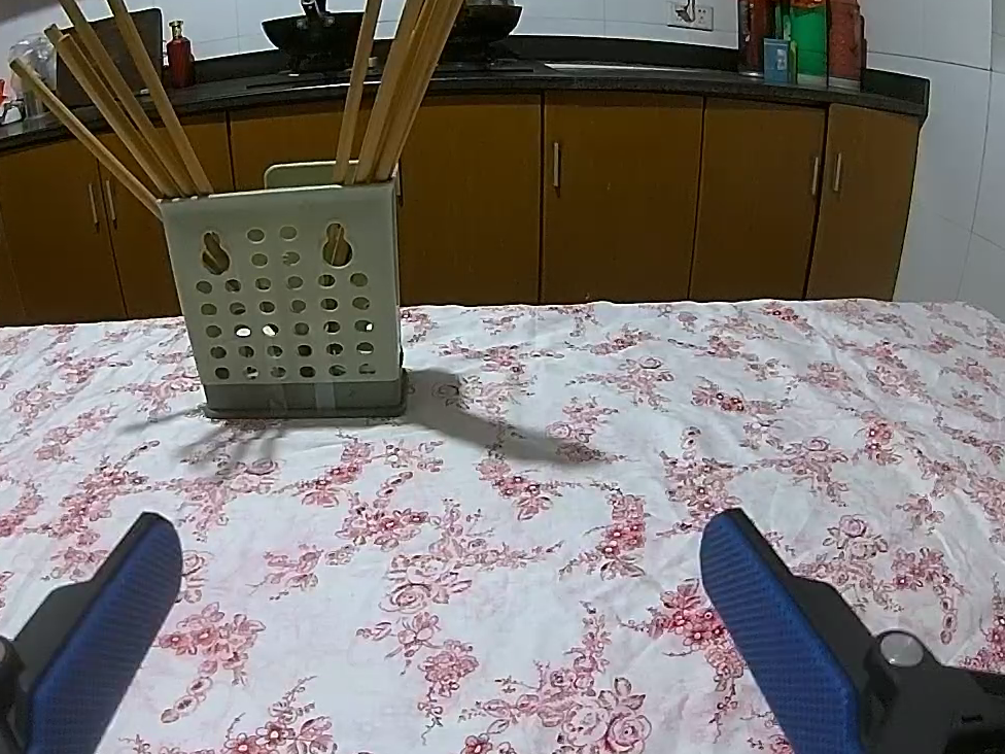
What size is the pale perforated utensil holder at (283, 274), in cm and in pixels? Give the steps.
True span ~ 15.4 cm
Edges: (276, 166), (289, 415)
Span in the image = sqrt((289 - 276)**2 + (415 - 166)**2) = 249 px
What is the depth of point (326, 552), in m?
0.279
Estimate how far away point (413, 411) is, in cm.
38.8
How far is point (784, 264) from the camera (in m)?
1.580
